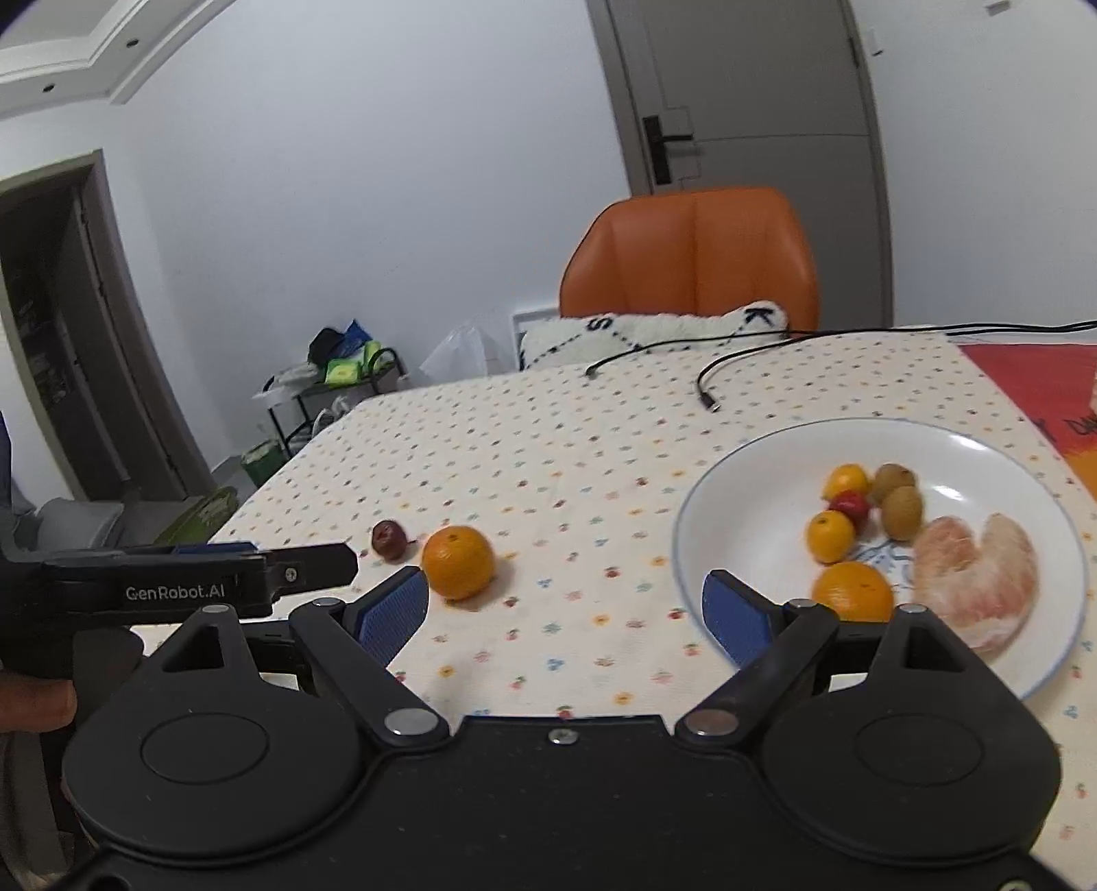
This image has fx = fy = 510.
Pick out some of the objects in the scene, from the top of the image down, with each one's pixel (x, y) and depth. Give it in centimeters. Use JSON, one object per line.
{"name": "gray door", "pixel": [720, 92], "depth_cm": 128.4}
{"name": "orange leather chair", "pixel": [717, 251], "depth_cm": 82.2}
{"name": "white patterned cushion", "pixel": [559, 341], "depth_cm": 88.5}
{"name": "white plastic bag", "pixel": [461, 355], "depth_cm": 166.5}
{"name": "white plastic bag", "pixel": [287, 384], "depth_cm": 188.0}
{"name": "orange fruit", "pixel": [846, 477], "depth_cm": 25.1}
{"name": "brown longan fruit", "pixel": [889, 477], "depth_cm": 23.5}
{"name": "red cherry tomato", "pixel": [851, 504], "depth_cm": 23.2}
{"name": "brown longan fruit", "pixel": [901, 510], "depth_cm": 21.5}
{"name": "white plate", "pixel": [747, 516], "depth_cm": 25.8}
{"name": "orange fruit", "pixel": [829, 535], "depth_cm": 22.0}
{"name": "orange fruit", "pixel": [457, 563], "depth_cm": 26.2}
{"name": "orange fruit", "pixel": [855, 591], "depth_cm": 17.0}

